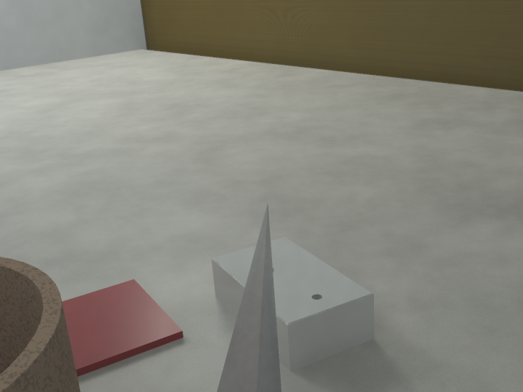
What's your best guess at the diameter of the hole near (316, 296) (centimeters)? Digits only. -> 0.4
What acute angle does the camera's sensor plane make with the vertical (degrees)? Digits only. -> 20
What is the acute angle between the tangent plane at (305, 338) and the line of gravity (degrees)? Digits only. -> 0
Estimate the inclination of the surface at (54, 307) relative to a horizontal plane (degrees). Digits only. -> 0
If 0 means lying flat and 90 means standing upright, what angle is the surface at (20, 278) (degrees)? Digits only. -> 90
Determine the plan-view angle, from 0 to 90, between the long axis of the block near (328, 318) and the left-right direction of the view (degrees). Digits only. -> 62
